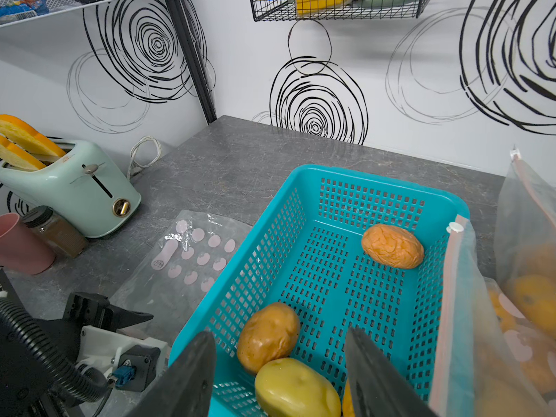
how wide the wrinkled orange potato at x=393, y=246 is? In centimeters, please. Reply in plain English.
The wrinkled orange potato at x=393, y=246 is roughly 5.8 cm across.
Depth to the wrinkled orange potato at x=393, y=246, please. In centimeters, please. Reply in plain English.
The wrinkled orange potato at x=393, y=246 is at a depth of 35.3 cm.
